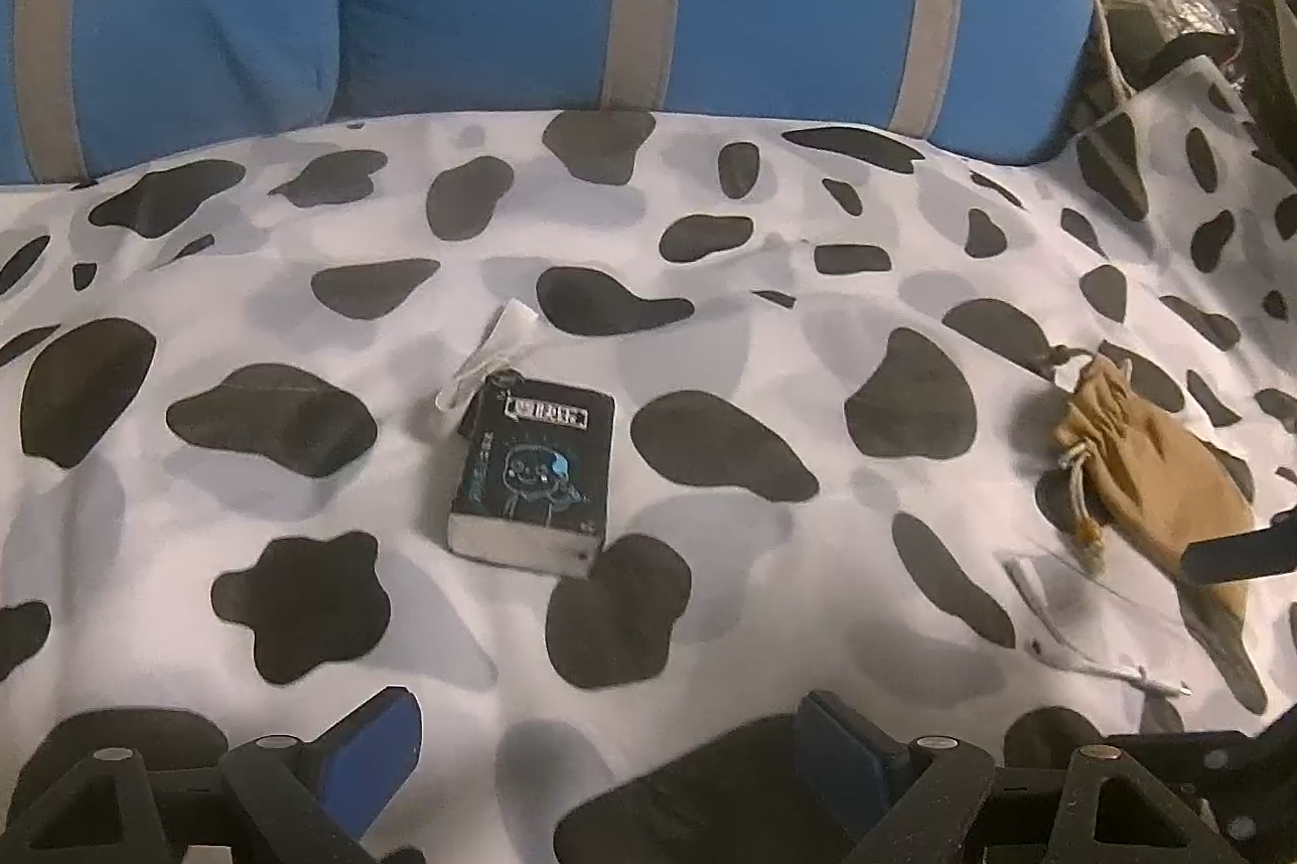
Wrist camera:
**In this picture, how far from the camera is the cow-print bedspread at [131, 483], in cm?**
It's about 23.6 centimetres away.

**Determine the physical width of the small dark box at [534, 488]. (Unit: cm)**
About 4.8 centimetres, judging by the image.

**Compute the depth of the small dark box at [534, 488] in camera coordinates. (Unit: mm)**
Depth: 241 millimetres.

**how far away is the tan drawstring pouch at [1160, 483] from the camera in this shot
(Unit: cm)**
Roughly 28.2 centimetres from the viewpoint.

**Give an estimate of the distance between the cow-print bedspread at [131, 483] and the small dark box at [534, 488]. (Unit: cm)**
15.2 centimetres or so.

